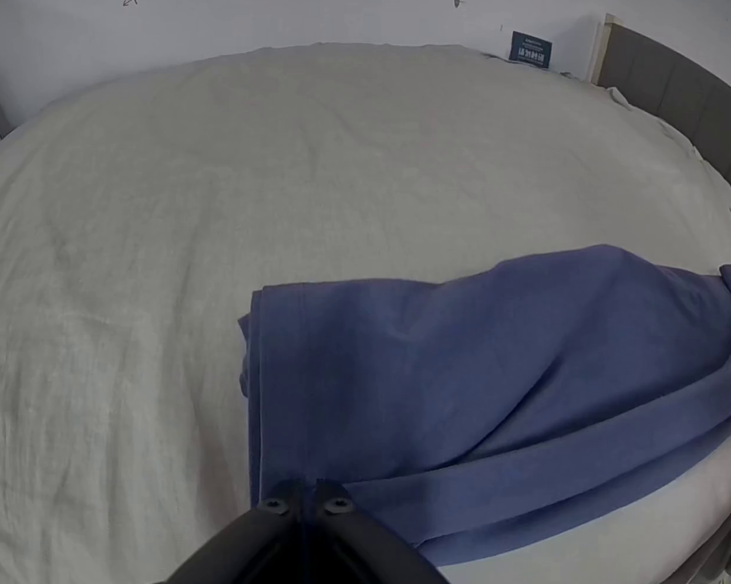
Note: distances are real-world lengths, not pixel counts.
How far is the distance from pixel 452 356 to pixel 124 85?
939mm

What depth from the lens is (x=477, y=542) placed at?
0.105m

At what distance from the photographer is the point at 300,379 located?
0.415 ft

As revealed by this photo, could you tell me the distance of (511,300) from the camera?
155mm

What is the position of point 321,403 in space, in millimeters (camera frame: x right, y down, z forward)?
(-16, 43, 122)

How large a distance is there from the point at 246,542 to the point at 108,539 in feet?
0.311

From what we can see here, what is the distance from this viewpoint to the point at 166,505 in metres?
0.100

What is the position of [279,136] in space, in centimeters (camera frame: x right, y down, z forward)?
(-7.9, -15.7, 30.4)

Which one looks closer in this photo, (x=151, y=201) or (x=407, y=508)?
(x=407, y=508)

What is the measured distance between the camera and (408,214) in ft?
0.765

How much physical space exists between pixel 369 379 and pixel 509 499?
76mm

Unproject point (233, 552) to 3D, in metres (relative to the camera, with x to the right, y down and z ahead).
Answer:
(-0.028, 0.059, 0.055)

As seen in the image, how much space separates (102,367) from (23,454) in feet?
0.238

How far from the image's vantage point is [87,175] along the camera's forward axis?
0.875 ft

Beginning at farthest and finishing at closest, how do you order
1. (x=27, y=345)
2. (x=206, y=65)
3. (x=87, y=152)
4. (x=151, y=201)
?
(x=206, y=65) > (x=87, y=152) > (x=151, y=201) > (x=27, y=345)

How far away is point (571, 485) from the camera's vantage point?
0.111 metres

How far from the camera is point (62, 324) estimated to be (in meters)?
0.150

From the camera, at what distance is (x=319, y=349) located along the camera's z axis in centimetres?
13.5

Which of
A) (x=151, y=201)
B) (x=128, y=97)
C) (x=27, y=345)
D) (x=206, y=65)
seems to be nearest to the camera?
(x=27, y=345)

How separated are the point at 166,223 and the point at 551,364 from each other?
0.853ft

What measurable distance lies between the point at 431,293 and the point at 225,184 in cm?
19.1

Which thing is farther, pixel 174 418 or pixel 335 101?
pixel 335 101

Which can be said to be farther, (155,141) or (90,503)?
(155,141)
